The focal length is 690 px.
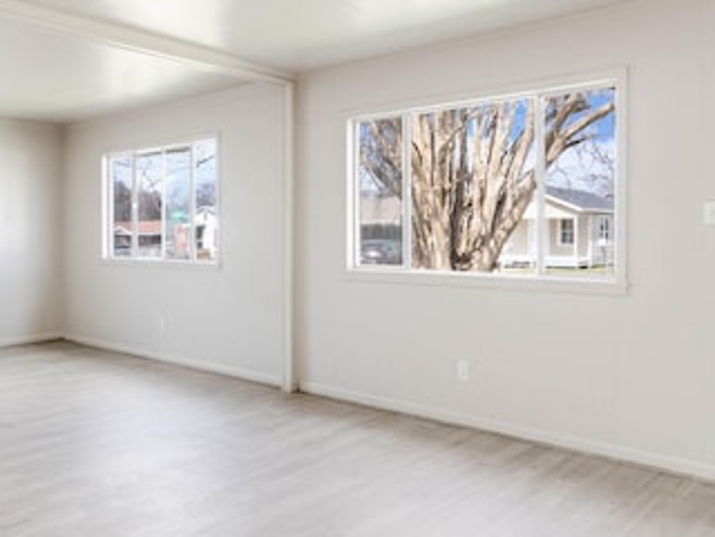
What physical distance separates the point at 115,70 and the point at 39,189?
3063 mm

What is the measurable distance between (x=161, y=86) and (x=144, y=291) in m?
2.19

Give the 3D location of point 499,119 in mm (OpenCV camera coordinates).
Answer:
(918, -986, 4624)

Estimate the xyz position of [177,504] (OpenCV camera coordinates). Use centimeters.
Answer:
(-85, 110, 317)

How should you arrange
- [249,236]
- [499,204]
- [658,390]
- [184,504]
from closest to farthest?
1. [184,504]
2. [658,390]
3. [499,204]
4. [249,236]

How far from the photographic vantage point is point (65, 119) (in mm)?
7268

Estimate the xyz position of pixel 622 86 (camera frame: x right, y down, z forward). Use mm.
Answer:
(1449, -1015, 3949)

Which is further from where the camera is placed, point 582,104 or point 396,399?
point 396,399

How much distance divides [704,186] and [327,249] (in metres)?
2.58

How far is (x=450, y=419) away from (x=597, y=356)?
42.1 inches

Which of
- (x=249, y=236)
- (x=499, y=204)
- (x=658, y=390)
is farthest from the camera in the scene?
(x=249, y=236)

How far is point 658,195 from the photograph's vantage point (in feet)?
12.7

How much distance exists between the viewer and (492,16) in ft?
13.4

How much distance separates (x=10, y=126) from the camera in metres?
7.14

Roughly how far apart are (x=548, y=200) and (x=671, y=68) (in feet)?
3.18

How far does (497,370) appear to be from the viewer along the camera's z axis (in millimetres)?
4462

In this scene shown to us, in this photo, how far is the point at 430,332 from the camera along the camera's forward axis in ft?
15.7

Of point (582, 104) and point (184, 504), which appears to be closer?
point (184, 504)

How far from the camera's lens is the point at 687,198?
377cm

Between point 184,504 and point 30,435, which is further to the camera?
point 30,435

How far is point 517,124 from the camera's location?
14.8 feet

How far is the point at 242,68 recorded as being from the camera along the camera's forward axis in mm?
4959

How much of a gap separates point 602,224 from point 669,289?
1.73ft
